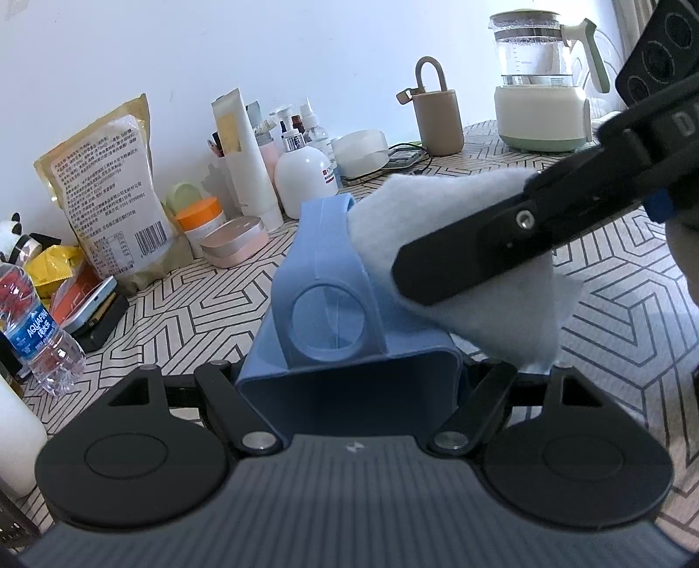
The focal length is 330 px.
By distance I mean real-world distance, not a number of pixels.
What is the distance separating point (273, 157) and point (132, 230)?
22.6cm

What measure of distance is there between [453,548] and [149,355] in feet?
1.01

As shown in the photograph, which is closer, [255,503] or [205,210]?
[255,503]

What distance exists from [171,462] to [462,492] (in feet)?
0.19

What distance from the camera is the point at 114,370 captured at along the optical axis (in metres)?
0.24

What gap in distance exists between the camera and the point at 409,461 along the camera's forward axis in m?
0.06

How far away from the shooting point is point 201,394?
87 millimetres

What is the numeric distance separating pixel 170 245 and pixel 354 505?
1.473 ft

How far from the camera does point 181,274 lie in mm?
397

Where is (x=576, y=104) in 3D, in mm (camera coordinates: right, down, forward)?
(353, -290, 368)

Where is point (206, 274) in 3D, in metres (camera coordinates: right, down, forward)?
(-0.196, -0.013, 0.377)

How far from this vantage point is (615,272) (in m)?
0.20

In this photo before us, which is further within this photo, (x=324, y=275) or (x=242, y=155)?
(x=242, y=155)

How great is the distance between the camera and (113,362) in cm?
25.3

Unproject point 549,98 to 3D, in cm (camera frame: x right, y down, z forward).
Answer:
(30.6, -29.6, 38.0)

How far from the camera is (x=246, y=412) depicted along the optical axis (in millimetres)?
73

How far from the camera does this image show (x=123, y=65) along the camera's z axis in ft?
1.26

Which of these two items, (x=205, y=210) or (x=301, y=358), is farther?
(x=205, y=210)

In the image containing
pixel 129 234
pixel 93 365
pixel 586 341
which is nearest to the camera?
pixel 586 341

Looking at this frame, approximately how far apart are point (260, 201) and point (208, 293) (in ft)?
0.51

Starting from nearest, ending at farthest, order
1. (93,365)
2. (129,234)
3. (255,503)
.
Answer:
1. (255,503)
2. (93,365)
3. (129,234)

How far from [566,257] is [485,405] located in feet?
0.76

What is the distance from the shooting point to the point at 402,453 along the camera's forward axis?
5.8 cm
